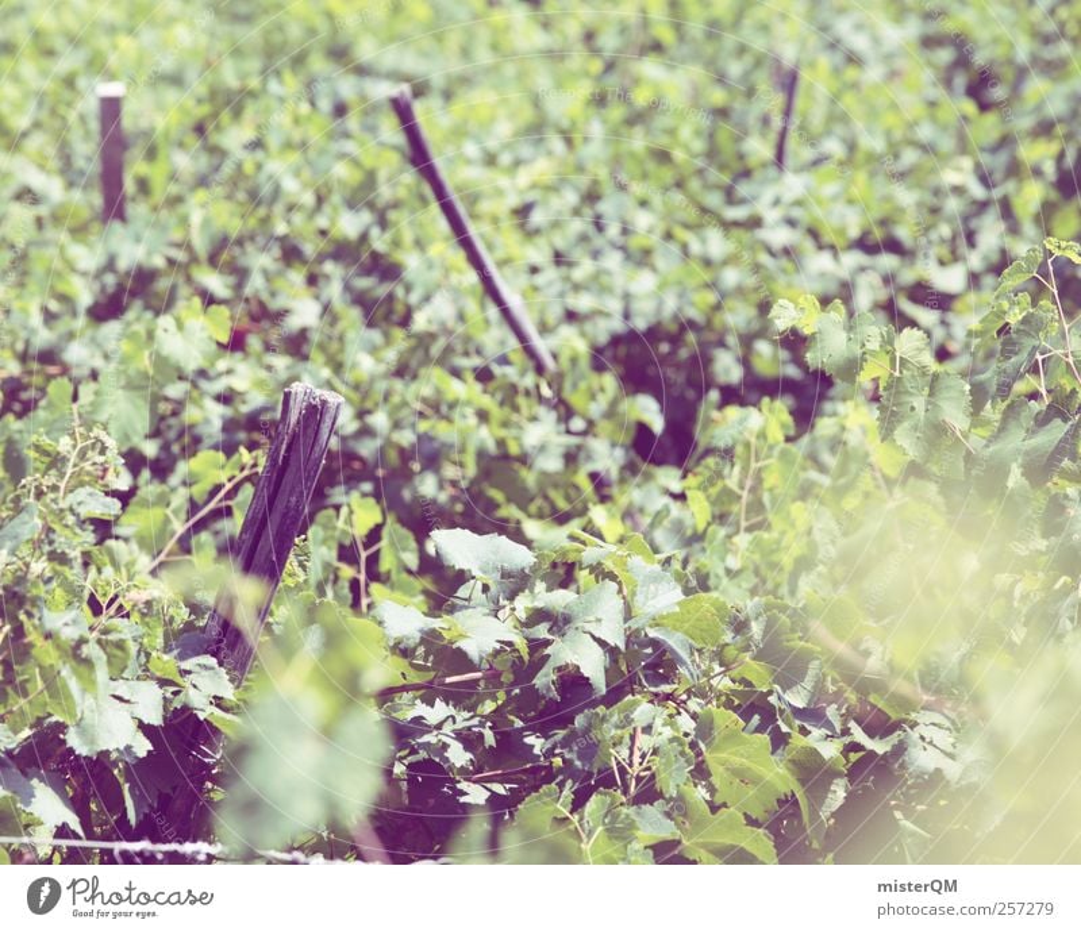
### Work out how far the leaning wooden stake at (254, 562) is from the camera's viewpoint. Give it in feet.
Approximately 8.8 ft.

### Work out how far the grapevine leaf at (481, 553) is from the camera's viewpoint. Give it in feet.
Approximately 8.8 ft.

### Work out how far the vine stem at (438, 683) is from the camera's viewpoint. Give it in feet.
Approximately 8.6 ft.

### Work out how far the surface at (70, 480) is from the camera's viewpoint. Give it in feet.
Approximately 8.8 ft.

### Work out how far the surface at (207, 650) is from the camera's viewpoint. Give it in feet.
Approximately 8.7 ft.

